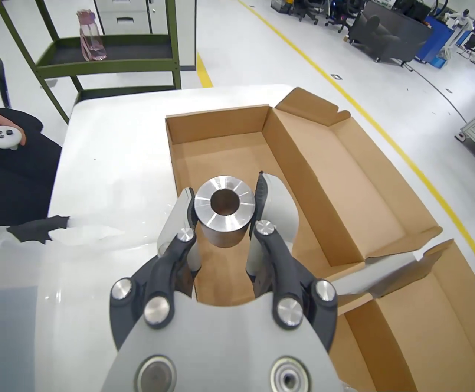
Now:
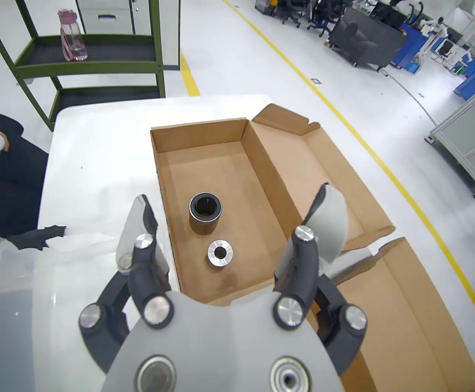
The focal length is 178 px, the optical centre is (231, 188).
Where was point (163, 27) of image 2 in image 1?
[179, 26]
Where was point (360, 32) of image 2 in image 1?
[382, 26]
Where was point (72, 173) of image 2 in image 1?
[85, 164]
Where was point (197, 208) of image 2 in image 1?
[214, 201]
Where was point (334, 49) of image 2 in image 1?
[355, 44]
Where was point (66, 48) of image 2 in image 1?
[86, 49]
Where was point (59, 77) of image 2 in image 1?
[79, 77]
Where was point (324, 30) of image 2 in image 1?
[343, 26]
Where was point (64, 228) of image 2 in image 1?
[67, 218]
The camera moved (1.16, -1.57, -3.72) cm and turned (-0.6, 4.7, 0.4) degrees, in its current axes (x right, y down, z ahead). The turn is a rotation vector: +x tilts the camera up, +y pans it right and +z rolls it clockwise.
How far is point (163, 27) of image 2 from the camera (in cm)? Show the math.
In image 1: (179, 26)
Lens distortion: too large to triangulate
Depth ≈ 137.9 cm
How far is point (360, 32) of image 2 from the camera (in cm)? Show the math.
In image 1: (382, 26)
Lens distortion: too large to triangulate
Depth ≈ 220.2 cm
